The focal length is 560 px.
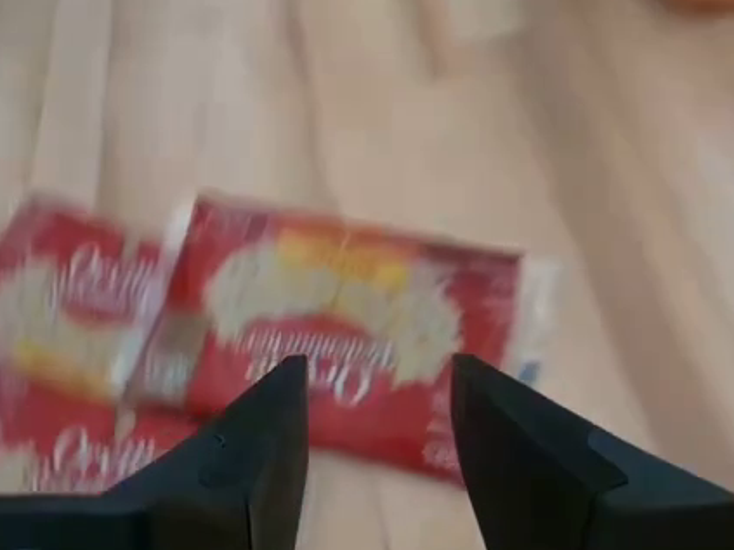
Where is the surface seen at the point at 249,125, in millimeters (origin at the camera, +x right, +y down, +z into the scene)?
(-72, -90, 336)

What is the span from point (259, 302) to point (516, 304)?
0.114 meters

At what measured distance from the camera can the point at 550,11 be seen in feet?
1.144

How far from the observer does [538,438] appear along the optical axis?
0.072 m

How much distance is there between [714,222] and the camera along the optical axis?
272 mm

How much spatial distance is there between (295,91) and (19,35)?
9.38 inches

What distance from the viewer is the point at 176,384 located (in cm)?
24.1

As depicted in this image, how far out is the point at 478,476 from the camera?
9.1cm

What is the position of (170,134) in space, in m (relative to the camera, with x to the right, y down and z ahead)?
(-0.121, -0.087, 0.340)

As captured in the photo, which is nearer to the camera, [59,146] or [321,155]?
[321,155]

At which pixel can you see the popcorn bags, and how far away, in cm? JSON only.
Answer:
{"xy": [337, 318], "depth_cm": 24.8}

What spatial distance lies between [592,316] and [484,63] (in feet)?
0.545

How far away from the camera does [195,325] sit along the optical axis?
252mm

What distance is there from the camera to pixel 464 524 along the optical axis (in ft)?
0.735

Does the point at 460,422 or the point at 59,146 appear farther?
the point at 59,146

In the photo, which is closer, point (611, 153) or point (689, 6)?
point (611, 153)

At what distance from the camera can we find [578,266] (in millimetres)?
270

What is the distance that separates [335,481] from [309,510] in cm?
1.6
